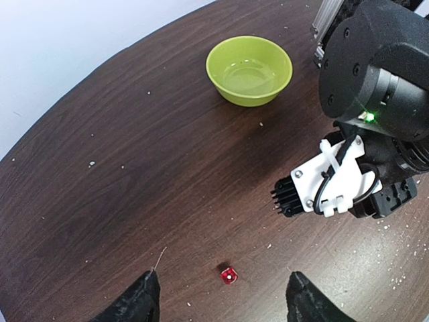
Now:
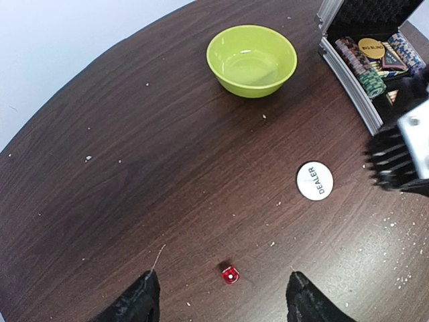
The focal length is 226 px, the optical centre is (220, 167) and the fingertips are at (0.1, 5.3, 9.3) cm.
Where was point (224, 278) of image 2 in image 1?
[223, 278]
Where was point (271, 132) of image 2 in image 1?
[267, 139]
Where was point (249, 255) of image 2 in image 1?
[246, 257]
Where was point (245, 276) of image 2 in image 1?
[243, 277]
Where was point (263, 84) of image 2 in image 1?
[260, 93]
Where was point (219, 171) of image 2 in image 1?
[218, 176]
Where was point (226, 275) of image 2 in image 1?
[225, 276]
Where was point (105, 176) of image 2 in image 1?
[108, 181]
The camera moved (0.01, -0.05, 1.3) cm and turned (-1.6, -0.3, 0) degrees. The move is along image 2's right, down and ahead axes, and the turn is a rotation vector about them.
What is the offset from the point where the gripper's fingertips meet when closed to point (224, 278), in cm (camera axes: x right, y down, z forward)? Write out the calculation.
Same point in image 1: (223, 278)
Lens distortion: too large to triangulate
Estimated depth ≈ 23.0 cm
Right of the camera ≈ 0.5 cm
Down from the camera ≈ 12.2 cm
From the fingertips = (right, down, depth) - fingertips = (0.5, 12.2, 23.0) - (0.1, 5.3, 9.3) = (0.4, 6.9, 13.7) cm
If I closed now, would that point be between the fingertips? no
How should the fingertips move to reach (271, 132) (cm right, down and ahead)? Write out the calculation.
Same point in image 1: (267, 139)
Lens distortion: small
Corrected for the turn = (267, 139) rotated by (1.6, 0.3, 0) degrees = (268, 133)
Shift in x = 268 - 271 = -3 px, too small to triangulate
Estimated depth ≈ 28.1 cm
Right of the camera ≈ 6.5 cm
Down from the camera ≈ -4.5 cm
From the fingertips = (right, down, depth) - fingertips = (6.5, -4.5, 28.1) - (0.1, 5.3, 9.3) = (6.4, -9.8, 18.8) cm
If I closed now, would that point be between the fingertips? no
